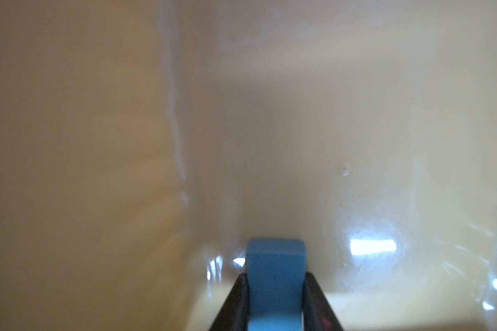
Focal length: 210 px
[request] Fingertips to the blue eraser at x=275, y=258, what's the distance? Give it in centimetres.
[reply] 1.9 cm
